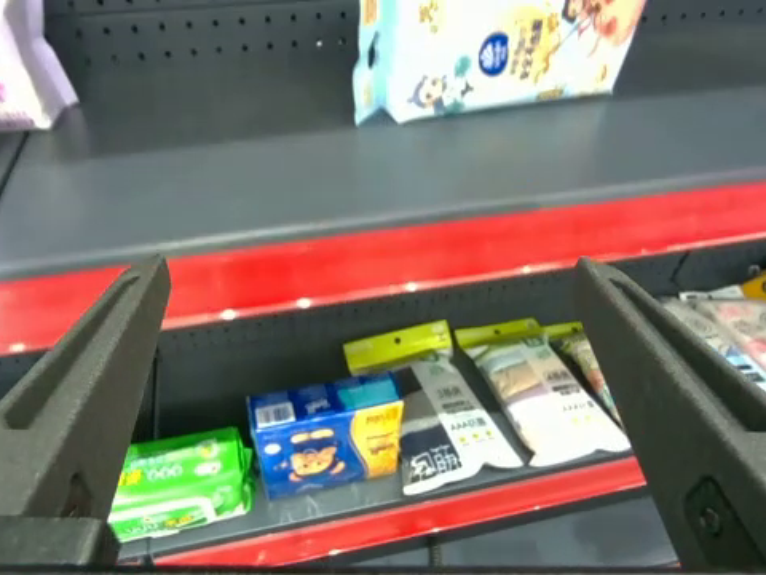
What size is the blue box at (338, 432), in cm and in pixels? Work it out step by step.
Physical span ≈ 15.7 cm
Endpoints: (257, 448), (401, 421)
Span in the image = sqrt((401 - 257)^2 + (448 - 421)^2) = 147 px
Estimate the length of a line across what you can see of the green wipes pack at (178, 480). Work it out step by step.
Physical span ≈ 9.8 cm
Endpoints: (171, 438), (187, 527)
Span in the image = sqrt((187 - 171)^2 + (527 - 438)^2) = 90 px
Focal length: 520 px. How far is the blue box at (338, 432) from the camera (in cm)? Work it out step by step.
Depth = focal length * physical span / span in the image = 520 * 15.7 / 147 = 55.5 cm
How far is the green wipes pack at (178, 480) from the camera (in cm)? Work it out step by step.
Depth = focal length * physical span / span in the image = 520 * 9.8 / 90 = 56.6 cm
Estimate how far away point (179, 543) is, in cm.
58.0
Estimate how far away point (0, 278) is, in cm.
29.2
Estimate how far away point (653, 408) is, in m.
0.094
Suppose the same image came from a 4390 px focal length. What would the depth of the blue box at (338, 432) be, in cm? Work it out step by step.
Depth = focal length * physical span / span in the image = 4390 * 15.7 / 147 = 468.9 cm
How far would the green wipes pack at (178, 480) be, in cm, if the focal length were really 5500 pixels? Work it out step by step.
Depth = focal length * physical span / span in the image = 5500 * 9.8 / 90 = 598.9 cm
